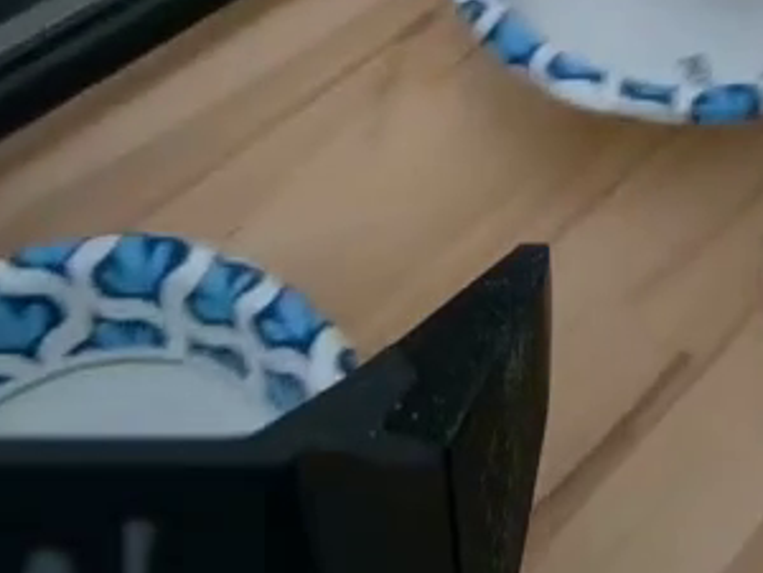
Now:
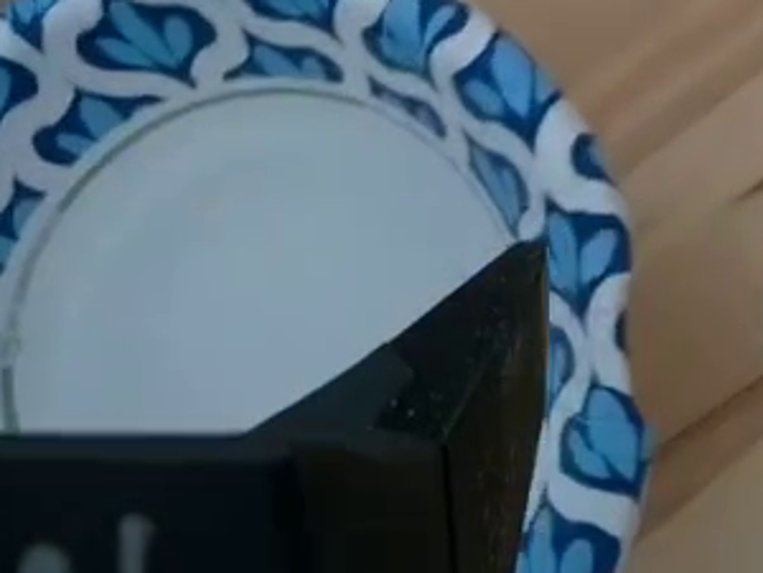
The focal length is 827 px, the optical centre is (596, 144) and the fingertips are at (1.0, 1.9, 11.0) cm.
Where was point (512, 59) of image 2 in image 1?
[295, 301]
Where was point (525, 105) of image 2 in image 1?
[302, 329]
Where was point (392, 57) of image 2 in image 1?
[206, 314]
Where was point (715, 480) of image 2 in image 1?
out of view
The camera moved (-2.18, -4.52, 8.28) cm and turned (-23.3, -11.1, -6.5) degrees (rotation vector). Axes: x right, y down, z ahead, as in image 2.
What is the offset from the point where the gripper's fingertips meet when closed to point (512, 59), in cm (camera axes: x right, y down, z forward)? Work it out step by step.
Match in image 1: (295, 301)
Lens distortion: small
Without the rotation = (295, 301) rotated by (23.3, 11.1, 6.5) degrees = (469, -65)
Disparity in y = -65 - 59 = -124 px
Pixels from centre = -65 - 144 = -209 px
Depth = (focal length * move down - pixels from centre * move ahead) / disparity = (827 * (-4.52) - (-209) * 8.28) / (-124) = (-3738.04 - (-1730.52)) / (-124) = -2007.52 / (-124) = 16.2 cm
Right of the camera = (x - centre x) * depth / focal length = (512 - 596) * 16.2 / 827 = -1.6 cm
Down from the camera = (y - centre y) * depth / focal length = (59 - 144) * 16.2 / 827 = -1.7 cm
Offset = (right, down, depth) - fingertips = (-1.6, -1.7, 16.2) - (1.0, 1.9, 11.0) = (-2.6, -3.6, 5.2) cm
Between the fingers? no
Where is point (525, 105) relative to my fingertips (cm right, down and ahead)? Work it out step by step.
Match in image 1: (302, 329)
Lens distortion: small
Without the rotation = (302, 329) rotated by (23.3, 11.1, 6.5) degrees = (475, -37)
Disparity in y = -37 - 105 = -142 px
Pixels from centre = -37 - 144 = -181 px
Depth = (focal length * move down - pixels from centre * move ahead) / disparity = (827 * (-4.52) - (-181) * 8.28) / (-142) = (-3738.04 - (-1498.68)) / (-142) = -2239.36 / (-142) = 15.8 cm
Right of the camera = (x - centre x) * depth / focal length = (525 - 596) * 15.8 / 827 = -1.4 cm
Down from the camera = (y - centre y) * depth / focal length = (105 - 144) * 15.8 / 827 = -0.7 cm
Offset = (right, down, depth) - fingertips = (-1.4, -0.7, 15.8) - (1.0, 1.9, 11.0) = (-2.4, -2.6, 4.8) cm
Between the fingers? no
